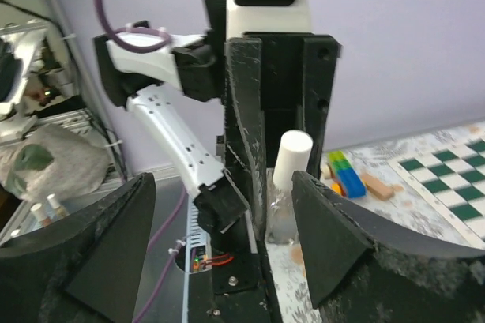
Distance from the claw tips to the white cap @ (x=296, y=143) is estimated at 43 millimetres.
